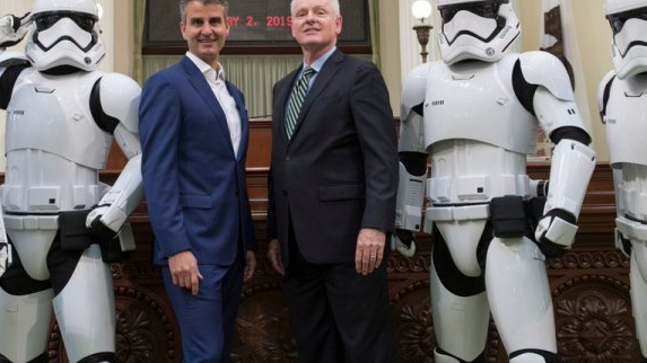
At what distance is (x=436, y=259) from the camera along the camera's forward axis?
2541mm

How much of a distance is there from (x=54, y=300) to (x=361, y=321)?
3.41 feet

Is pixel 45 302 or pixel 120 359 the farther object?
pixel 120 359

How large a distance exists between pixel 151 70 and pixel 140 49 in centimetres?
28

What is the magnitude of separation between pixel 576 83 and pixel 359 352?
609 centimetres

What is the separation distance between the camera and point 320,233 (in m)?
2.30

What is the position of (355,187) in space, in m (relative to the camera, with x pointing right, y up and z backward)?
(0.11, -0.02, -2.36)

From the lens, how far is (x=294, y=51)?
8500mm

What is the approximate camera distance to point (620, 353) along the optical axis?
3.18 metres

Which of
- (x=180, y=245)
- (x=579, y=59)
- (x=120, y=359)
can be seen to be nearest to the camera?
(x=180, y=245)

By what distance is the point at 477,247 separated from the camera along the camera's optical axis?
2394 millimetres

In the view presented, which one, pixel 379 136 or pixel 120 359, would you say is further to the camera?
pixel 120 359

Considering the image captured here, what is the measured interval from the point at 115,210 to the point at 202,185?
11.8 inches

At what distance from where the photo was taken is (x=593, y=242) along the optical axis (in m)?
3.20

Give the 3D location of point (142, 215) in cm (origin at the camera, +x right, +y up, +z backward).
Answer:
(-77, -15, -295)

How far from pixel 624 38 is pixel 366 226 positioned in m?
1.03

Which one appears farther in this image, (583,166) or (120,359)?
(120,359)

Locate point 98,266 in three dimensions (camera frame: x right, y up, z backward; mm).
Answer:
(-769, -291, -2369)

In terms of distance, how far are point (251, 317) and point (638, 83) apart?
1.81 meters

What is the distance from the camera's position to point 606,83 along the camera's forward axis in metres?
2.49

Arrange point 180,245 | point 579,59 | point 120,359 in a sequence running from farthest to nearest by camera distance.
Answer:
point 579,59 > point 120,359 > point 180,245

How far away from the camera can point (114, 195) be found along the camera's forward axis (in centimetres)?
233

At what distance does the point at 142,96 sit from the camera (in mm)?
2354
